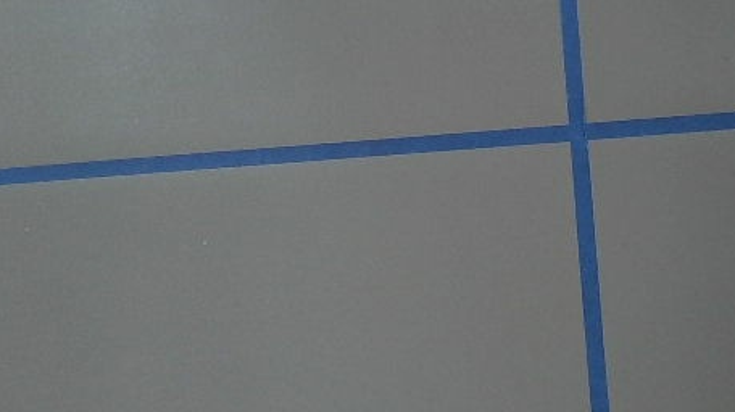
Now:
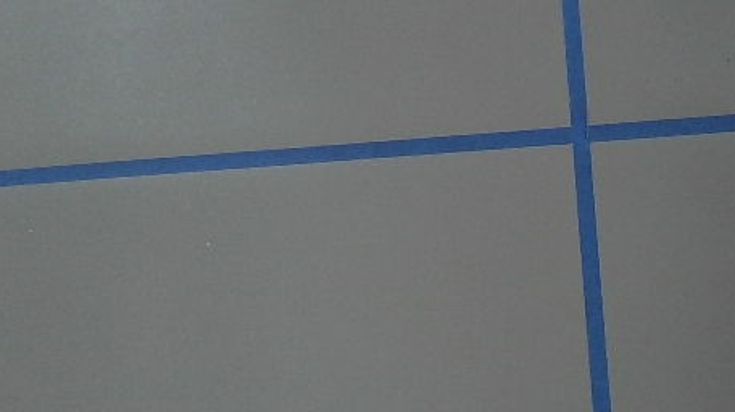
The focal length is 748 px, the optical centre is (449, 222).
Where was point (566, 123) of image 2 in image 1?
[564, 121]
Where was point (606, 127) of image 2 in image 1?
[604, 125]
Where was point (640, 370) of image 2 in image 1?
[638, 369]
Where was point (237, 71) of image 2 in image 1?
[234, 69]
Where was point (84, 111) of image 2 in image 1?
[81, 110]
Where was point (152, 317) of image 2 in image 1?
[149, 316]
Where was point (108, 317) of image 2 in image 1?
[105, 316]
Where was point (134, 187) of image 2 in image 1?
[131, 185]
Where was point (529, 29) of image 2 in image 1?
[527, 27]
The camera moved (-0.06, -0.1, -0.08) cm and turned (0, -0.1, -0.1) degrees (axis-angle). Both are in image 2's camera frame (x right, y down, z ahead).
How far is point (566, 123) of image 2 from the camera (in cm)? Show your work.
Same point in image 1: (564, 121)
Lens distortion: small
Without the rotation = (564, 121) rotated by (0, 0.1, 0.1) degrees = (566, 121)
Parallax in y = 121 - 123 = -2 px, too small to triangulate
Depth by eye ~ 42.9 cm
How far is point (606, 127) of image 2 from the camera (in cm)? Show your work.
Same point in image 1: (604, 125)
Lens distortion: small
Without the rotation = (604, 125) rotated by (0, 0.1, 0.1) degrees = (606, 125)
Parallax in y = 125 - 127 = -2 px, too small to triangulate
Depth by eye ~ 42.7 cm
